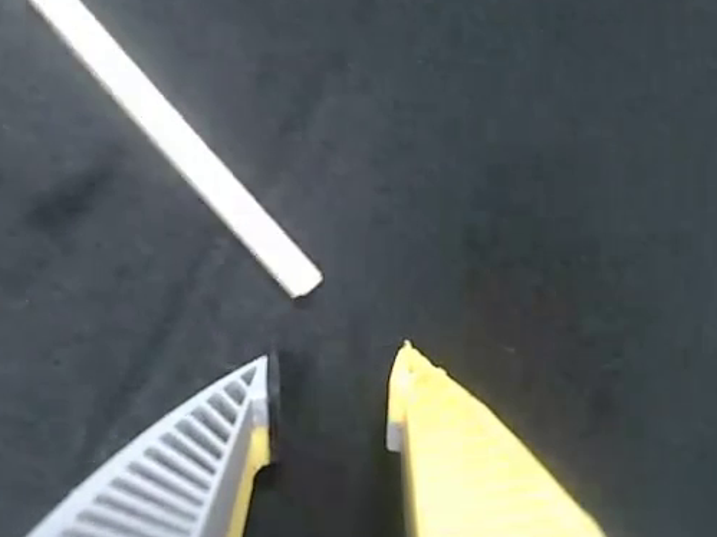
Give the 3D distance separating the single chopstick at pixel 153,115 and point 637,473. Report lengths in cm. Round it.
Roughly 14 cm.
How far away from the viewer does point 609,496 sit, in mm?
Roughly 155 mm.
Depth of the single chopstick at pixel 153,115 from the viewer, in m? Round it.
Roughly 0.14 m.
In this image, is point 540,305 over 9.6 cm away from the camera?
Yes.
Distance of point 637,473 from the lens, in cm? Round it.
Roughly 16 cm.
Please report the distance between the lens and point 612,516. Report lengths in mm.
Roughly 154 mm.
